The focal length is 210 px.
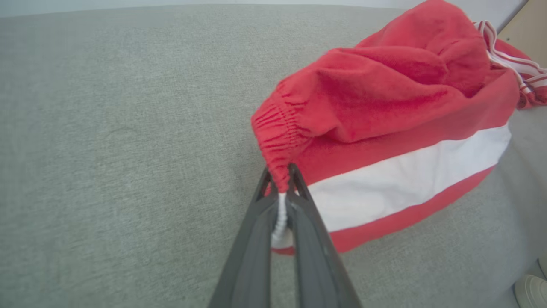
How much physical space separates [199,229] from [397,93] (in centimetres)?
15.3

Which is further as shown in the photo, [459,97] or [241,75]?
[241,75]

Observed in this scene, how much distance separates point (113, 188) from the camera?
134mm

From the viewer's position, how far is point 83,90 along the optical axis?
0.17 metres

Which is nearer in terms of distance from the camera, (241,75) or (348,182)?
(348,182)

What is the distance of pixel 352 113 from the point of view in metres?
0.13

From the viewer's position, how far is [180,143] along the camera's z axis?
159 mm

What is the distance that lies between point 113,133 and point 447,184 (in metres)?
0.28

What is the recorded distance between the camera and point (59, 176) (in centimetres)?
13.2

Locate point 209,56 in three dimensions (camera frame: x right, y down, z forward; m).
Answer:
(-0.070, -0.113, 0.219)

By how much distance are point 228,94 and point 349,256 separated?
169mm

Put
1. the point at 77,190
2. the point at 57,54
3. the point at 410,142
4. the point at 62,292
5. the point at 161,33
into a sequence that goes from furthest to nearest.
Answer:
the point at 161,33, the point at 57,54, the point at 410,142, the point at 77,190, the point at 62,292

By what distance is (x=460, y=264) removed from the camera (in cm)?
16.2

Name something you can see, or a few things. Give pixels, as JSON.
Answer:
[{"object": "bunched band", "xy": [280, 141]}]

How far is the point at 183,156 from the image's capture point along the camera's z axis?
15.4 centimetres

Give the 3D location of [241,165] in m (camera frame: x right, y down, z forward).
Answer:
(-0.026, 0.003, 0.160)

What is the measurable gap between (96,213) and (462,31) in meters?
0.30

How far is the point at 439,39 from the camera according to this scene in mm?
162
